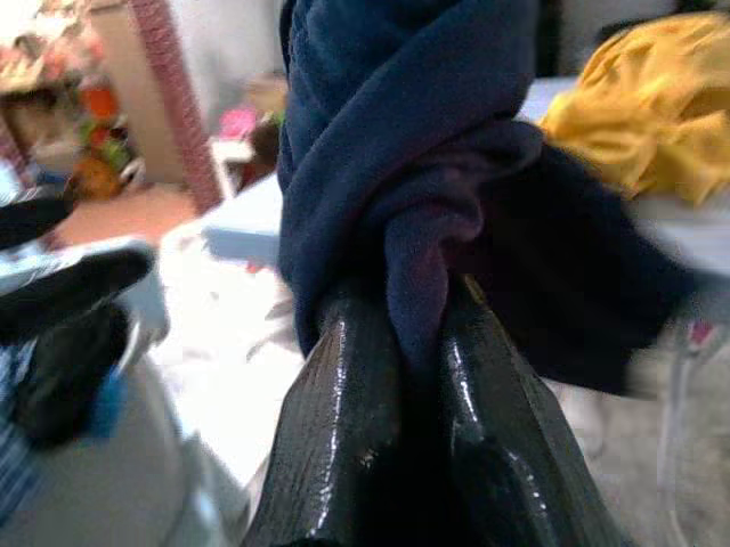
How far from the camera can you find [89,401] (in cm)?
48.0

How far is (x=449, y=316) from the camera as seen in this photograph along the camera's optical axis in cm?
7.1

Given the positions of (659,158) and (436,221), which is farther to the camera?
(659,158)

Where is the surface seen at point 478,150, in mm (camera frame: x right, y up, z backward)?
(21, 21, -82)

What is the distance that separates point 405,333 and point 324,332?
0.013m

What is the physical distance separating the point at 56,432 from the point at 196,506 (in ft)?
1.129

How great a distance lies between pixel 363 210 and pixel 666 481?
0.924 metres

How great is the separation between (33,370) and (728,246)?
60.0cm

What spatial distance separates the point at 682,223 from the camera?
13.24 inches

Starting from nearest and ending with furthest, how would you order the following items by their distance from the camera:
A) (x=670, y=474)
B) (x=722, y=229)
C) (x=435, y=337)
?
1. (x=435, y=337)
2. (x=722, y=229)
3. (x=670, y=474)

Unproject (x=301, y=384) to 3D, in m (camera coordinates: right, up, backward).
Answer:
(-0.008, -0.016, -0.063)

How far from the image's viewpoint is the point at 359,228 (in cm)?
8.1

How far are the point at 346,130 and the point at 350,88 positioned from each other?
0.045ft

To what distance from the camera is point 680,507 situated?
2.727 feet

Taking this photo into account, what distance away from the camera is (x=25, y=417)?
0.436m

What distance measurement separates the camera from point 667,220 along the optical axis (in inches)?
13.52

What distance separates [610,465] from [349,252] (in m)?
1.067

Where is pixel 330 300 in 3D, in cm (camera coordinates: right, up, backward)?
(-0.6, -0.5, -8.0)

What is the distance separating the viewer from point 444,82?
0.242 ft

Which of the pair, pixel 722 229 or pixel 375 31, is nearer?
pixel 375 31

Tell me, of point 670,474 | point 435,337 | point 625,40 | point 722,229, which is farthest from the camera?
point 670,474

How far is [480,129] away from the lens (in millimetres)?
81

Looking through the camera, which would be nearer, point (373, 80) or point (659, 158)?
point (373, 80)
